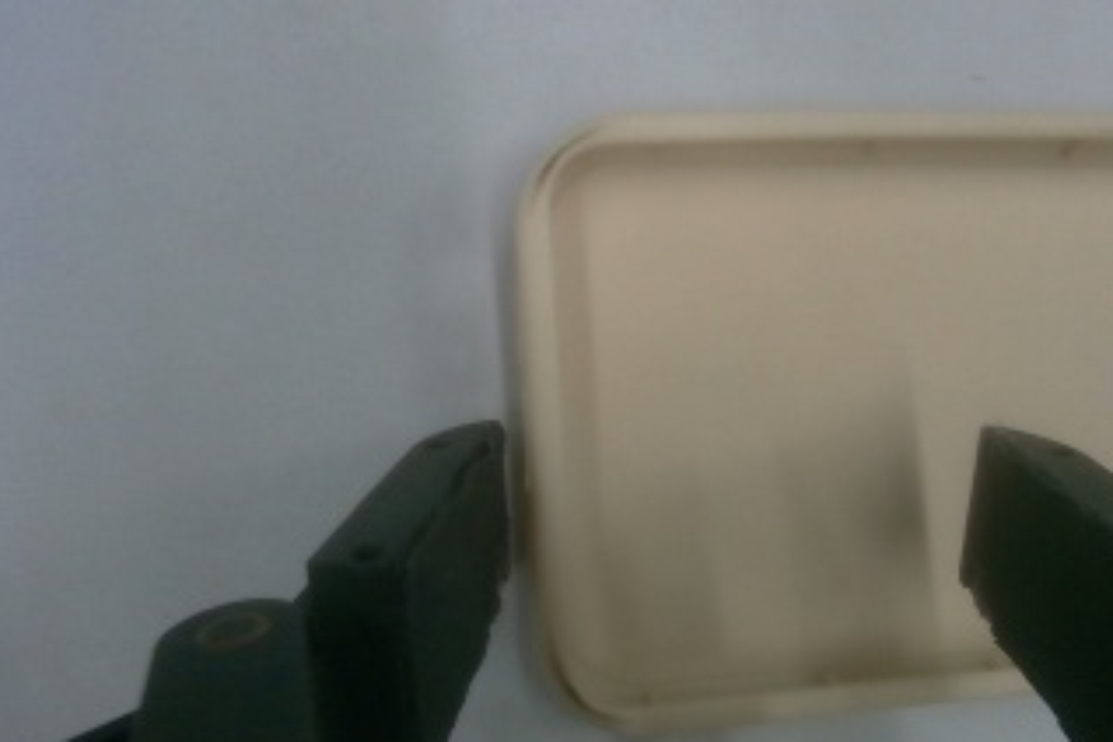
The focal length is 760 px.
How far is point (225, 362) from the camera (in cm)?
10.4
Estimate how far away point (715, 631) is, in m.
0.113
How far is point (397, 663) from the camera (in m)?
0.062
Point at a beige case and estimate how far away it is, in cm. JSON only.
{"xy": [824, 288], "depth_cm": 11.3}
